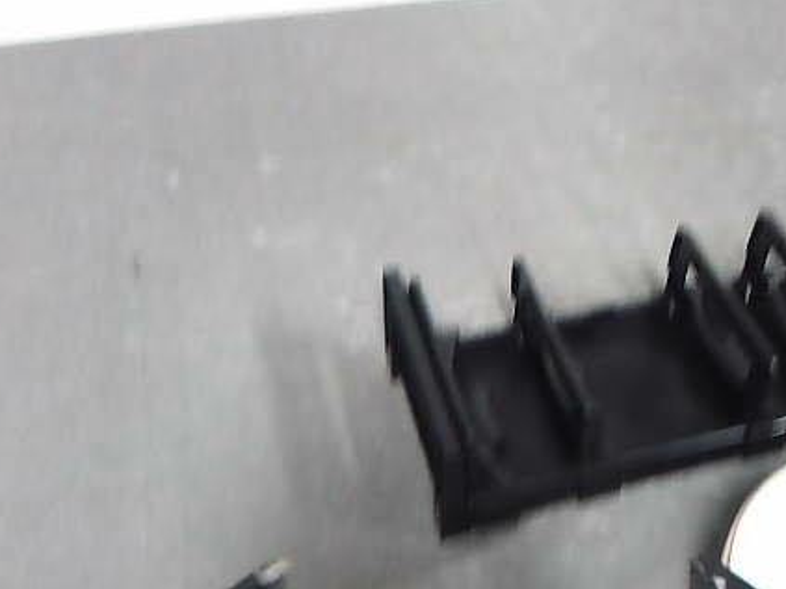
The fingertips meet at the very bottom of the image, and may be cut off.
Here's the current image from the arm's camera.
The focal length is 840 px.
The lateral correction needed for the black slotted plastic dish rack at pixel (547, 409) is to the right.
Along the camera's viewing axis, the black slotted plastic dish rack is forty-seven centimetres out.
